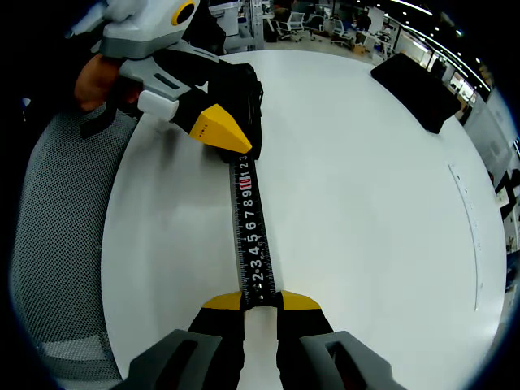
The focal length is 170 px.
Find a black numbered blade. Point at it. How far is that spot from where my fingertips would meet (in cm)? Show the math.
Where the fingertips would meet: pixel (266, 284), depth ≈ 12.5 cm
Black numbered blade: pixel (255, 268), depth ≈ 11.1 cm
Ahead = object depth - fingertip depth = 11.1 - 12.5 = -1.4 cm
Right of the fingertips ≈ -0.8 cm
Down from the fingertips ≈ -1.9 cm
Total distance = sqrt(ahead^2 + right^2 + down^2) = sqrt((-1.4)^2 + (-0.8)^2 + (-1.9)^2) = 2.5 cm
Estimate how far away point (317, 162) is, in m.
0.165
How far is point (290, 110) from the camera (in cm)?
20.6
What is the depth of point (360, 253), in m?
0.128
